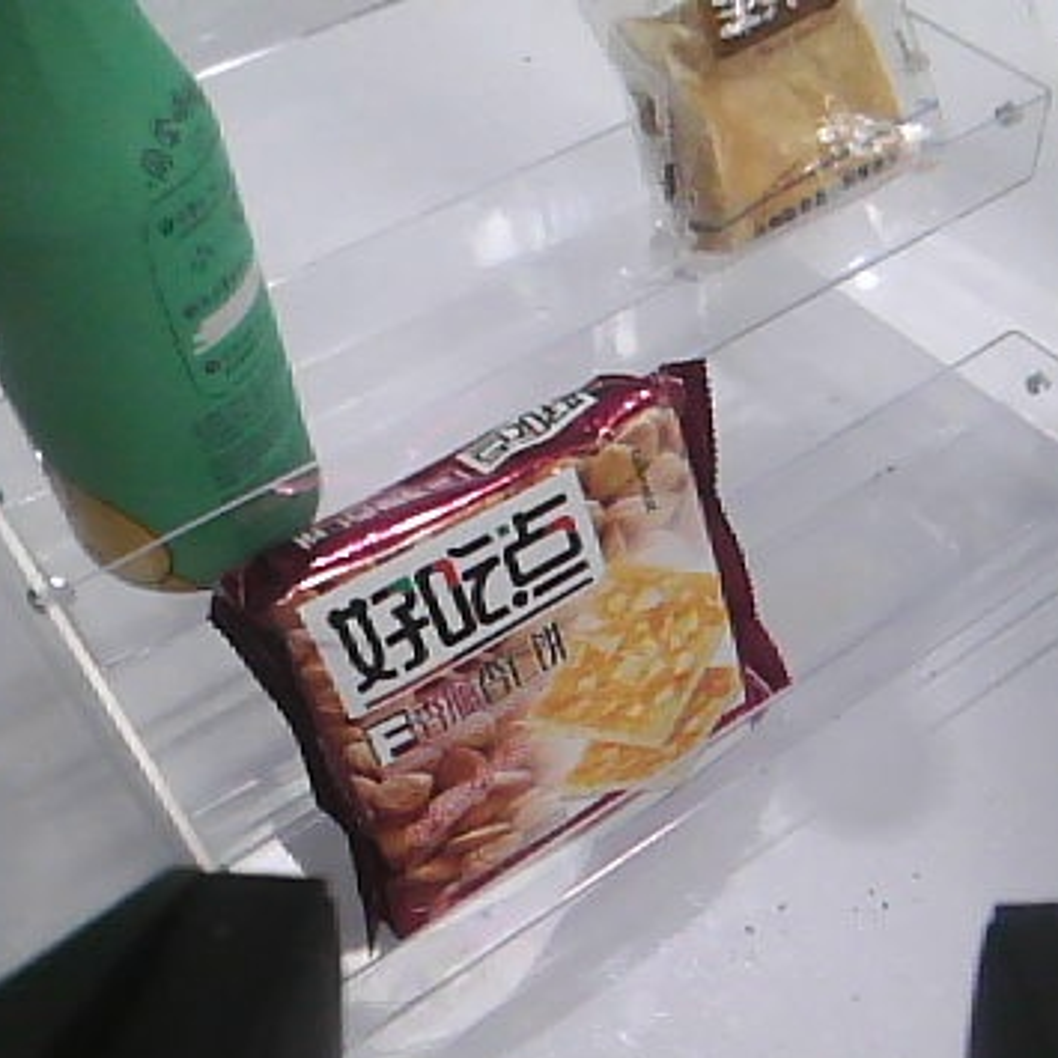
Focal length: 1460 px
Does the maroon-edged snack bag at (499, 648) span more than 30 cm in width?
no
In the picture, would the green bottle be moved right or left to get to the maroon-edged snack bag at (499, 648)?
right
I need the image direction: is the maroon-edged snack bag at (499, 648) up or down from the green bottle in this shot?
down
